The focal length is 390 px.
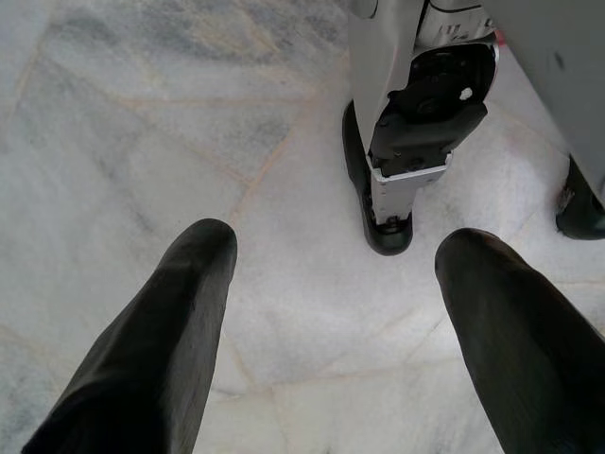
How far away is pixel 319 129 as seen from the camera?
0.491m

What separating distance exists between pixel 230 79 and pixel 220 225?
1.408ft

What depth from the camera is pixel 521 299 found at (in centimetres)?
7.2

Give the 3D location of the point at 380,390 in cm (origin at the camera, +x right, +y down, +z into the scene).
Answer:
(11.0, 24.0, 56.4)

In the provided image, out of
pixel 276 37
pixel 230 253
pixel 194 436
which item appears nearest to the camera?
pixel 194 436

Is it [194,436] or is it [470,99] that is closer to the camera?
[194,436]

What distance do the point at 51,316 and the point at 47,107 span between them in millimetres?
301

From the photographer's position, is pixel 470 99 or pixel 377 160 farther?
pixel 377 160

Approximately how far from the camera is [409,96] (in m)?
0.216

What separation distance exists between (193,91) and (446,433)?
0.605 m

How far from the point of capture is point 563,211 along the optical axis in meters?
0.493

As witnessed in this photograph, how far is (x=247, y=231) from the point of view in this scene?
1.727ft

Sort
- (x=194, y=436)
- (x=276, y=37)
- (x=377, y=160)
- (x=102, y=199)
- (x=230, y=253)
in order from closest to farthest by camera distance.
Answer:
(x=194, y=436), (x=230, y=253), (x=377, y=160), (x=276, y=37), (x=102, y=199)

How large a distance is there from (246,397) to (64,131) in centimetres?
45.2

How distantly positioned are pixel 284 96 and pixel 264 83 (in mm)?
29

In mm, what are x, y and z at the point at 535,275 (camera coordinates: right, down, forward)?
(47, 10, 78)

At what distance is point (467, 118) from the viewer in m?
0.229

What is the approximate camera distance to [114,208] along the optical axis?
528 millimetres

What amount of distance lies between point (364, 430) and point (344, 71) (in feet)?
1.678

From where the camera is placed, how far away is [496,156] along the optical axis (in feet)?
1.631

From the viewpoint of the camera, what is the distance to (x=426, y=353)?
551mm

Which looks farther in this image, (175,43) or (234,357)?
(234,357)

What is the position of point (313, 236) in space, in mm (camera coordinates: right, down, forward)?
(10, 14, 526)
